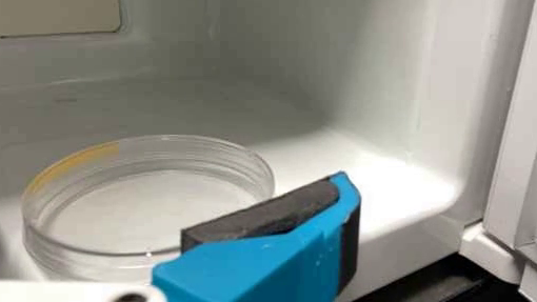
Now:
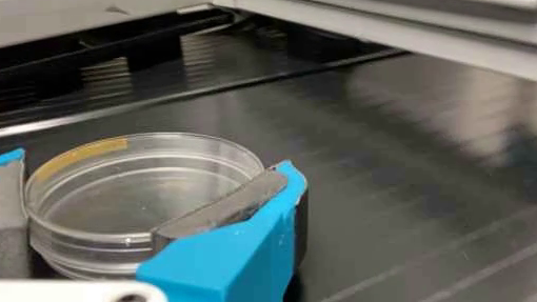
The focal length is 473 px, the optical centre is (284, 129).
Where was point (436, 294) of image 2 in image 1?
out of view
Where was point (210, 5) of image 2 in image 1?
[453, 252]
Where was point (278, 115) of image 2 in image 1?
out of view
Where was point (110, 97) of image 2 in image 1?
out of view
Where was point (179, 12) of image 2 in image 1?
[399, 277]
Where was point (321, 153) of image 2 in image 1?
out of view
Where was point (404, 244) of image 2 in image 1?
out of view
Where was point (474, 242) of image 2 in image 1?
out of view
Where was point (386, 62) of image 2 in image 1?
out of view
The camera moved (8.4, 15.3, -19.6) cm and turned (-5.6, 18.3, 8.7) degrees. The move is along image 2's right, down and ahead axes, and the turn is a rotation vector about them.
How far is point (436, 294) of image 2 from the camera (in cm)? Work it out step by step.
Match in image 1: out of view, so can't triangulate
Estimated depth: about 16.6 cm
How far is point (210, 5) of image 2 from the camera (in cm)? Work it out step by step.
Match in image 1: (453, 252)
Lens distortion: small
Without the rotation = (453, 252) rotated by (5.6, -18.3, -8.7) degrees = (306, 184)
Disparity in y = 184 - 5 = 179 px
Pixels from centre = 184 - 129 = 55 px
Depth = (focal length * move down - pixels from centre * move ahead) / disparity = (473 * 15.3 - 55 * (-19.6)) / 179 = (7236.9 - (-1078)) / 179 = 8314.9 / 179 = 46.5 cm
